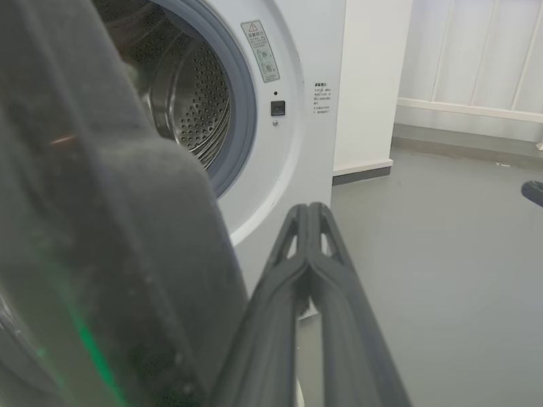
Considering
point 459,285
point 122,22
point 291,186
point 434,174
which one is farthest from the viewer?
point 434,174

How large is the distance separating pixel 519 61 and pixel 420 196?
2.704 feet

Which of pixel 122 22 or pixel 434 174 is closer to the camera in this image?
pixel 122 22

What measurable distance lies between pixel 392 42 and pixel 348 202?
605 millimetres

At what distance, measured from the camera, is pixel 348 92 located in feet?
3.813

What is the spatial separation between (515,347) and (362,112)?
2.953ft

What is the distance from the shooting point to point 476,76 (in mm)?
1418

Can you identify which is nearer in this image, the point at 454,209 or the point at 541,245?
the point at 541,245

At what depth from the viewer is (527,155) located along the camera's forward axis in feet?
4.451

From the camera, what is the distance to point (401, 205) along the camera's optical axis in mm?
1175

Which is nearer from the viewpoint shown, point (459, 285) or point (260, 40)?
point (260, 40)

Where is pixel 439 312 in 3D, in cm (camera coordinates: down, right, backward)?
(26.1, 39.5, -74.0)

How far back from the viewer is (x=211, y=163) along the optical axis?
0.525 m

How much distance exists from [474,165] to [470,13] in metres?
0.704

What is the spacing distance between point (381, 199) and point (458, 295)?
19.40 inches

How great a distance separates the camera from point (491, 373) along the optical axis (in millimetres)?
602

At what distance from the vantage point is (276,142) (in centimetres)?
52.6

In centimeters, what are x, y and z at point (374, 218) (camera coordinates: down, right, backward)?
(5.0, 35.0, -109.7)

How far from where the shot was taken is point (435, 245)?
0.962m

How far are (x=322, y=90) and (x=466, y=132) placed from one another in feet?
4.751

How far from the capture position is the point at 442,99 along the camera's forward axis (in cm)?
155.3

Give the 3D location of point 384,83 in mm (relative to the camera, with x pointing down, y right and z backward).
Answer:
(-459, 426, -1193)

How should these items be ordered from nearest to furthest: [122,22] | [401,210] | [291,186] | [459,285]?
[122,22] < [291,186] < [459,285] < [401,210]
